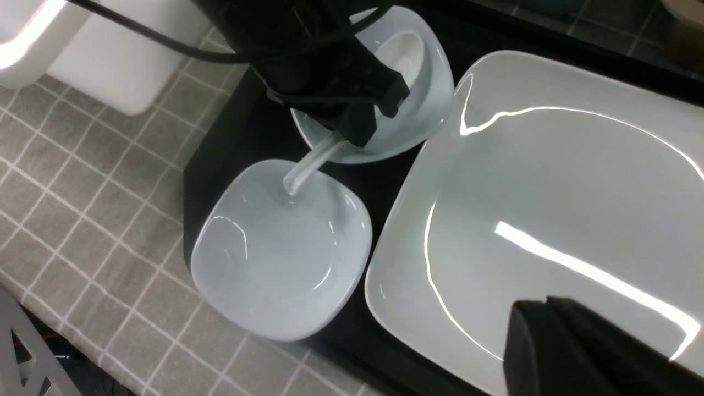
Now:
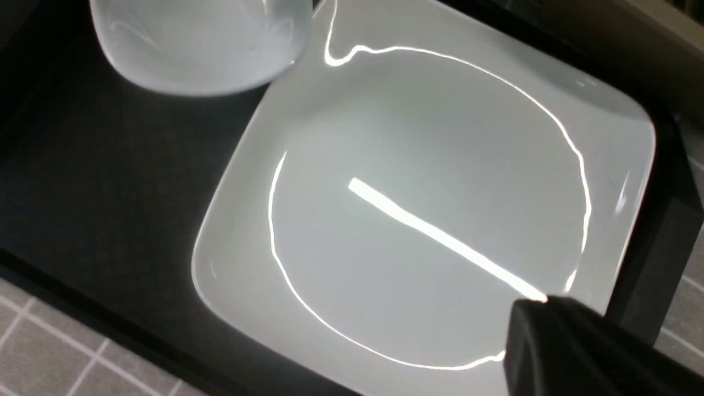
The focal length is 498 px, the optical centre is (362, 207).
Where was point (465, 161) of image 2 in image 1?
[599, 199]
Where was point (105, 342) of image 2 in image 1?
[307, 353]
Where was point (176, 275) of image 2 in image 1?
[357, 302]
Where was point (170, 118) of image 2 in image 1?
[348, 181]
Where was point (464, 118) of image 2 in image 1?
[595, 162]
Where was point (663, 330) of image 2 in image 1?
out of view
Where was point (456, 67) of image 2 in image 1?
[584, 119]
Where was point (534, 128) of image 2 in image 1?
[667, 166]
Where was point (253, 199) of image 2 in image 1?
[413, 240]
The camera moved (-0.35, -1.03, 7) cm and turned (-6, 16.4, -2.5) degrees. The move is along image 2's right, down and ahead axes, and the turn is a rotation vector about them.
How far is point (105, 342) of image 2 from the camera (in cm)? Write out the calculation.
Same point in image 1: (307, 353)
Lens distortion: small
With the camera's turn undone = (307, 353) rotated by (6, -16.4, 2.5) degrees = (151, 301)
Disparity in x = 151 - 105 = 46 px
Pixels from centre = 151 - 362 = -211 px
Depth = (focal length × move right - pixels from centre × move ahead) / disparity = (498 × (-0.35) - (-211) × 7) / 46 = (-174.3 - (-1477)) / 46 = 1302.7 / 46 = 28.3 cm
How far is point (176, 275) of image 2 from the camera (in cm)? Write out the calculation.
Same point in image 1: (357, 302)
Lens distortion: small
With the camera's turn undone = (357, 302) rotated by (6, -16.4, 2.5) degrees = (208, 248)
Disparity in x = 208 - 176 = 32 px
Pixels from centre = 208 - 362 = -154 px
Depth = (focal length × move right - pixels from centre × move ahead) / disparity = (498 × (-0.35) - (-154) × 7) / 32 = (-174.3 - (-1078)) / 32 = 903.7 / 32 = 28.2 cm
